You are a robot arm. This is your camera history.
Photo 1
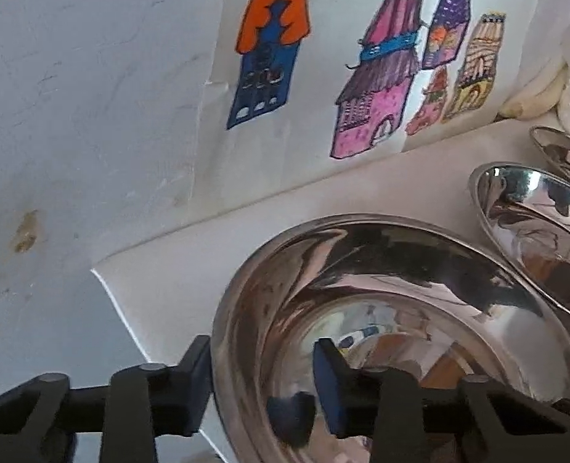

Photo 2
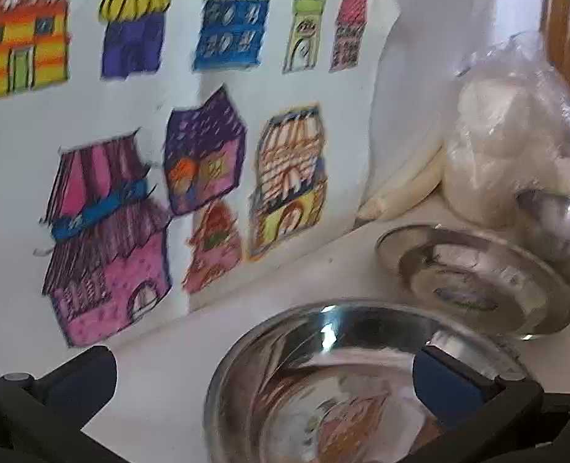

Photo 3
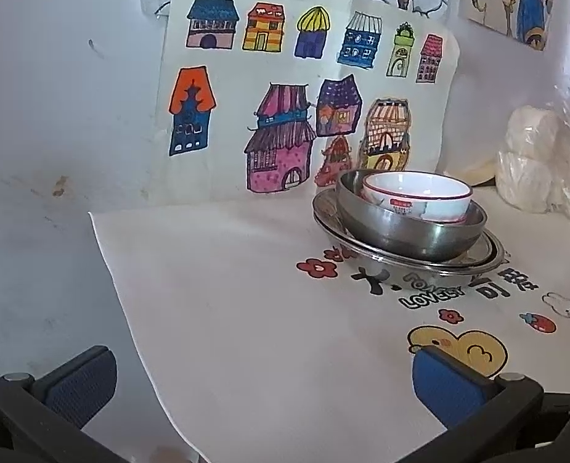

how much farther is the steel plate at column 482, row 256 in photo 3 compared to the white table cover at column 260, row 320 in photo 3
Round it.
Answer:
Just about 7 cm.
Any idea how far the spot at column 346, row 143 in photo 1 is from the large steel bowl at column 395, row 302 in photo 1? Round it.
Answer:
Just about 13 cm.
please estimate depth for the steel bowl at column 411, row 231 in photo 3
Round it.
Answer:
Close to 32 cm.
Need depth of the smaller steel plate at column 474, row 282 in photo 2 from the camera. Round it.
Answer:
Estimated at 35 cm.
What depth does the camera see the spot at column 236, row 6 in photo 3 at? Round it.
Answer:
38 cm from the camera.
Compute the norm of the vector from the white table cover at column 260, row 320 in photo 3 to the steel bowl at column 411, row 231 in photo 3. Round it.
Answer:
Looks like 12 cm.
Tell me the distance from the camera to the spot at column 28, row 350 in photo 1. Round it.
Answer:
Approximately 20 cm.
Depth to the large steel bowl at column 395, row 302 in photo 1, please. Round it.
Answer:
Maybe 19 cm.
